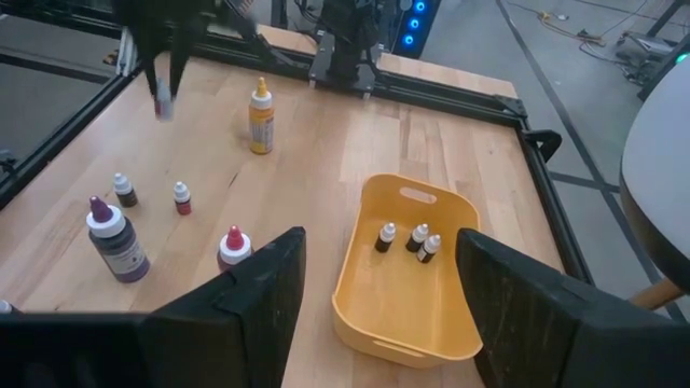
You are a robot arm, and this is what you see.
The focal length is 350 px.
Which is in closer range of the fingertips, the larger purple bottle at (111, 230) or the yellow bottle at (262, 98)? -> larger purple bottle
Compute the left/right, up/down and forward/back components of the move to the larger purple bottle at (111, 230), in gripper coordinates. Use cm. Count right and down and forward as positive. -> (-21.8, 8.5, 18.1)
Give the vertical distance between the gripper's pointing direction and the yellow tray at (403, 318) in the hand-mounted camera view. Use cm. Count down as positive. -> 21.9
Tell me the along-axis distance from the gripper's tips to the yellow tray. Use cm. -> 22.5
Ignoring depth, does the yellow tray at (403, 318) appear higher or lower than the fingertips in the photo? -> lower
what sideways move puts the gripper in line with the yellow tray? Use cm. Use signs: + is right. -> 5.7
